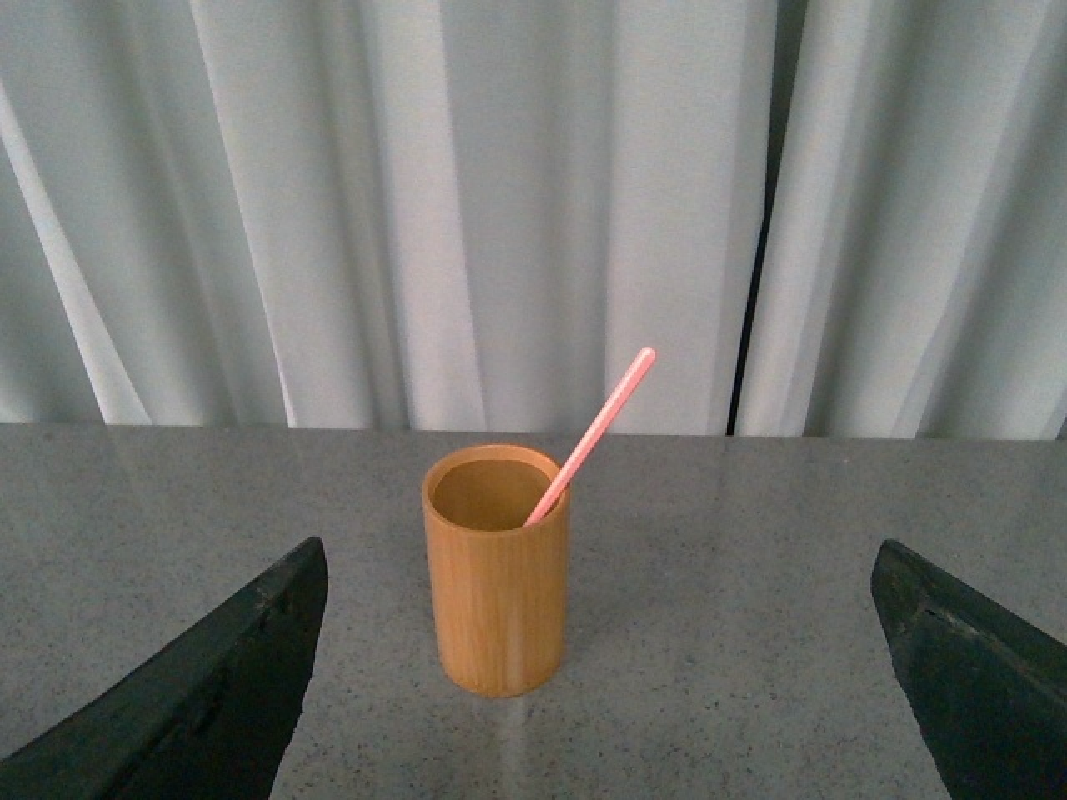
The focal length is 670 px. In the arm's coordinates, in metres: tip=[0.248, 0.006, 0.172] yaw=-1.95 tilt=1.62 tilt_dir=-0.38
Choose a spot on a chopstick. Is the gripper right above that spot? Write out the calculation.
Chopstick: pixel (587, 437)
Where the gripper would land: below the picture
Gap right in the picture ~ 0.015 m
Gap up in the picture ~ 0.214 m
Picture right, in the arm's axes = (cos(yaw), sin(yaw)) = (cos(-1.95), sin(-1.95)) = (-0.370, -0.929)
Picture up, in the arm's axes = (-sin(yaw), cos(yaw)) = (0.929, -0.370)
Move = gap right * picture right + gap up * picture up = 0.015 * (-0.370, -0.929) + 0.214 * (0.929, -0.370) = (0.193, -0.093) m
Target = tip + move = (0.248, 0.006) + (0.193, -0.093) = (0.441, -0.087) m
Length of the move = sqrt(0.193**2 + (-0.093)**2) = 0.214 m
Lined up (within 0.02 m)? 0.214 >= 0.02, so no
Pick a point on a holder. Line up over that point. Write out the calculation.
Holder: pixel (495, 575)
Where the gripper would land: below the picture
Gap right in the picture ~ -0.033 m
Gap up in the picture ~ 0.182 m
Picture right, in the arm's axes = (cos(yaw), sin(yaw)) = (cos(-1.95), sin(-1.95)) = (-0.370, -0.929)
Picture up, in the arm's axes = (-sin(yaw), cos(yaw)) = (0.929, -0.370)
Move = gap right * picture right + gap up * picture up = -0.033 * (-0.370, -0.929) + 0.182 * (0.929, -0.370) = (0.181, -0.037) m
Target = tip + move = (0.248, 0.006) + (0.181, -0.037) = (0.429, -0.031) m
Length of the move = sqrt(0.181**2 + (-0.037)**2) = 0.185 m
Lined up before the move (within 0.02 m)? 0.185 >= 0.02, so no
